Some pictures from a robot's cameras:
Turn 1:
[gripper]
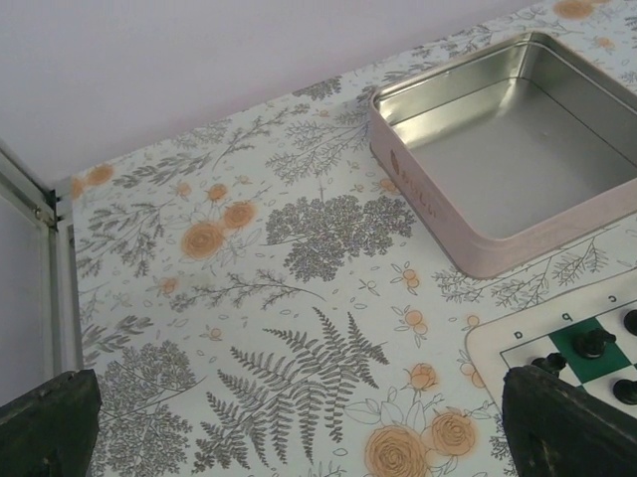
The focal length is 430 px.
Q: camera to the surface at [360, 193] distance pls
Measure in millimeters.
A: about 400 mm
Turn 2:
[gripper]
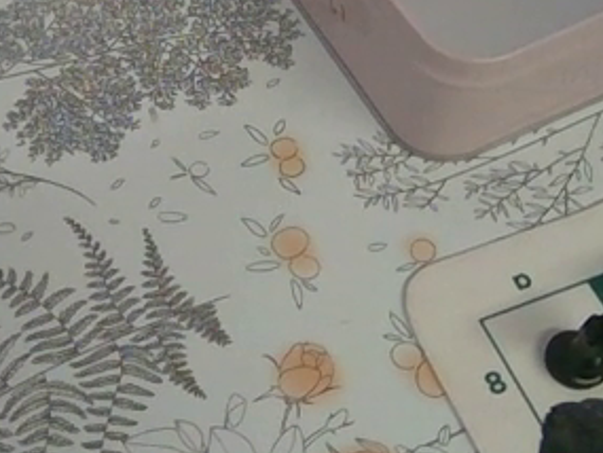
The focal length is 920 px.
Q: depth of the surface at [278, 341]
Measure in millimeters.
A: about 302 mm
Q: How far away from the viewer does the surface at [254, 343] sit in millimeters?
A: about 301 mm
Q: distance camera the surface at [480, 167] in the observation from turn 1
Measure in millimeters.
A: about 403 mm
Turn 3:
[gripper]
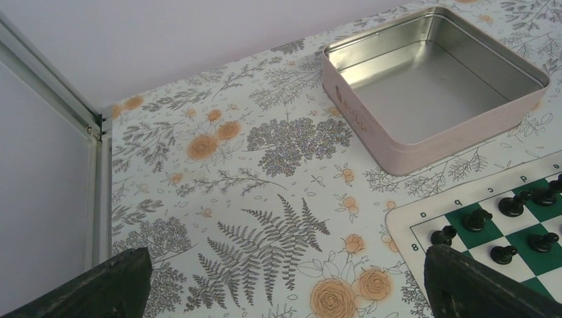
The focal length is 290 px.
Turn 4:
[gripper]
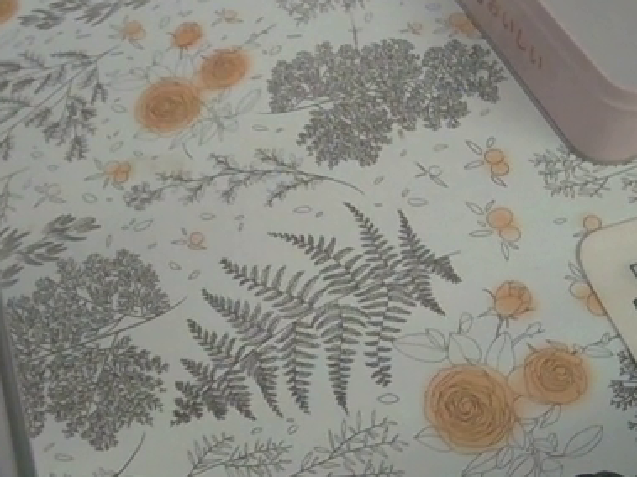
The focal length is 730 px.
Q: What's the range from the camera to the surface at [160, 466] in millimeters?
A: about 331 mm
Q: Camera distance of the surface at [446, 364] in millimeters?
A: about 349 mm
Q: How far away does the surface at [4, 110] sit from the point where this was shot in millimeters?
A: about 435 mm
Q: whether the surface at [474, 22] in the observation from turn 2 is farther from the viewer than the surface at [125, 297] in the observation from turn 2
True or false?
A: true
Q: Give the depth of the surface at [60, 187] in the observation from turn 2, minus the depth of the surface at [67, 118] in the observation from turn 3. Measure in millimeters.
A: -114 mm
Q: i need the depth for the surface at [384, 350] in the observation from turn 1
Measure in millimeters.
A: about 321 mm
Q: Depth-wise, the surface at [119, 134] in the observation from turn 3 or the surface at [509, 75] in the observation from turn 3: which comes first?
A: the surface at [509, 75] in the observation from turn 3
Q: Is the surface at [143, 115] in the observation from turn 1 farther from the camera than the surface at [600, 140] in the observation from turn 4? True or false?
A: true
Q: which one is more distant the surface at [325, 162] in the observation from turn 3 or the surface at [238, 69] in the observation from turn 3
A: the surface at [238, 69] in the observation from turn 3
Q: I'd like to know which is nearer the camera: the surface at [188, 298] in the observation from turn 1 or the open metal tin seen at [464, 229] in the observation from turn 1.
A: the open metal tin seen at [464, 229] in the observation from turn 1
